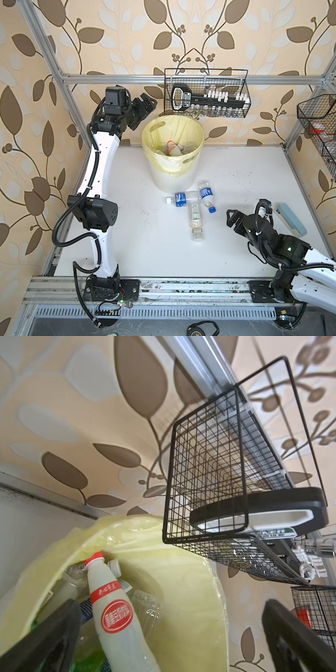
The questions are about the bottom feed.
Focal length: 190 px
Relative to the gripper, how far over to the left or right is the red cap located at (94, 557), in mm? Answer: With respect to the gripper tips, the lateral displacement of the red cap located at (94, 557) is 109 mm to the left.
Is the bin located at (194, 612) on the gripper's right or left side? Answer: Relative to my fingers, the bin located at (194, 612) is on my right.
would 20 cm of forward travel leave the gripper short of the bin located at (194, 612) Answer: nope
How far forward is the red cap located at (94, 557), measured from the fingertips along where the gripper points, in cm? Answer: The gripper's remaining advance to be level with the red cap located at (94, 557) is 14.0 cm.
